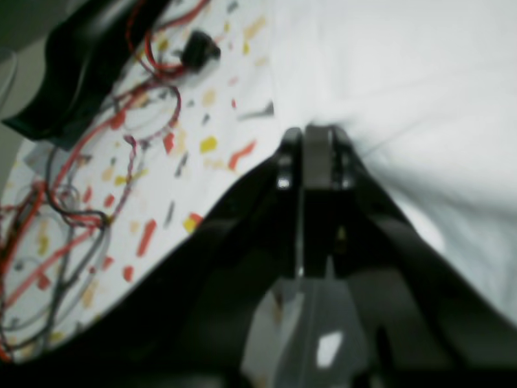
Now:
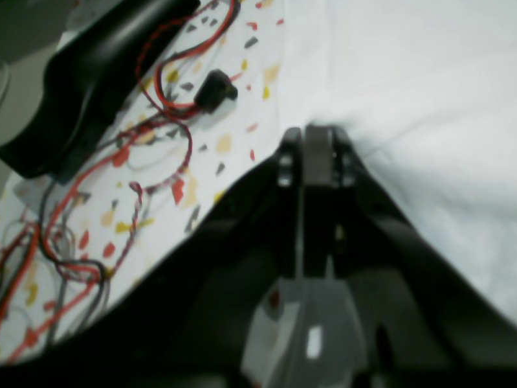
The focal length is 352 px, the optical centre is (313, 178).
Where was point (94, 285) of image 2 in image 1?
[96, 229]
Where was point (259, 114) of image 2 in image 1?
[239, 69]
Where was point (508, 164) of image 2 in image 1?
[452, 83]
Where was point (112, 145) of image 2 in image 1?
[110, 110]
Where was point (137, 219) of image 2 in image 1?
[132, 169]
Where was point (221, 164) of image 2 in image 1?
[206, 115]
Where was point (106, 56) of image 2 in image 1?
[101, 29]
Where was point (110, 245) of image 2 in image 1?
[110, 196]
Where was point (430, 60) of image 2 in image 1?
[388, 3]
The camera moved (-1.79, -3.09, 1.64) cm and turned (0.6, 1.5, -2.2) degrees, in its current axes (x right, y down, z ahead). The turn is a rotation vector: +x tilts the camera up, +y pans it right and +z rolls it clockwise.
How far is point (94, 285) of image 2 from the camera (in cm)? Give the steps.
Match in image 1: (96, 229)
Lens distortion: small
Without the rotation = (96, 229) rotated by (-0.6, -1.5, 2.2) degrees = (81, 225)
Shift in y = 225 − 285 = -60 px
Pixels from centre = 225 − 178 = 47 px
Depth = (focal length × move down − pixels from centre × move ahead) / shift = (352 × (-3.09) − 47 × 1.64) / (-60) = (-1087.68 − 77.08) / (-60) = -1164.76 / (-60) = 19.4 cm
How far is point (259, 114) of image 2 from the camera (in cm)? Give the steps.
Match in image 1: (239, 69)
Lens distortion: small
Without the rotation = (239, 69) rotated by (-0.6, -1.5, 2.2) degrees = (234, 69)
Shift in y = 69 − 114 = -45 px
Pixels from centre = 69 − 178 = -109 px
Depth = (focal length × move down − pixels from centre × move ahead) / shift = (352 × (-3.09) − (-109) × 1.64) / (-45) = (-1087.68 − (-178.76)) / (-45) = -908.92 / (-45) = 20.2 cm
